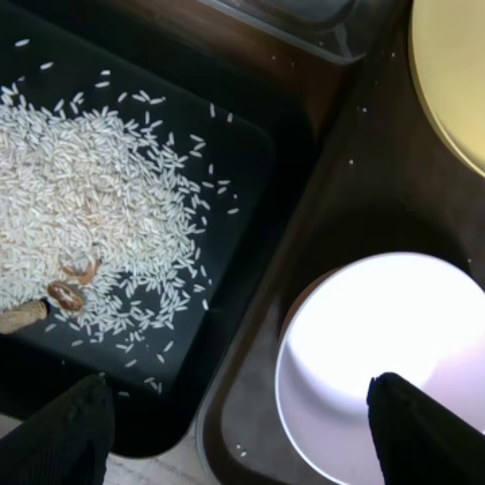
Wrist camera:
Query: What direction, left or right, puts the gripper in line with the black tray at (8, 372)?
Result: left
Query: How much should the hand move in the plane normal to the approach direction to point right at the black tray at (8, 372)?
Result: 11.7 centimeters left / 8.6 centimeters down
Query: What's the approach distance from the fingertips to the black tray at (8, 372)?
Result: approx. 10.0 centimeters
